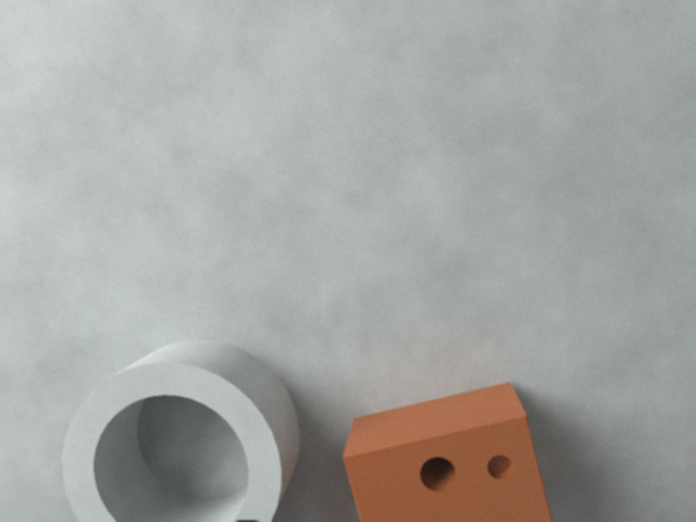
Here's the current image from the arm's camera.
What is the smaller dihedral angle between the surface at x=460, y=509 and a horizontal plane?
0°
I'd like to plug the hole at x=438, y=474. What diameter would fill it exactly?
1.7 cm
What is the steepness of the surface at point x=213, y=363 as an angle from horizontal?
90°
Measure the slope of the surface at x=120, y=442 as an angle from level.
90°
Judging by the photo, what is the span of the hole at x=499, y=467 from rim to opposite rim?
1.2 cm
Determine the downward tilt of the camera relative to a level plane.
81°
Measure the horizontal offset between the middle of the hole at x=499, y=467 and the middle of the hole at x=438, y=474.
2.9 cm
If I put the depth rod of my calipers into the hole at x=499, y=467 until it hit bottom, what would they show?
0.6 cm
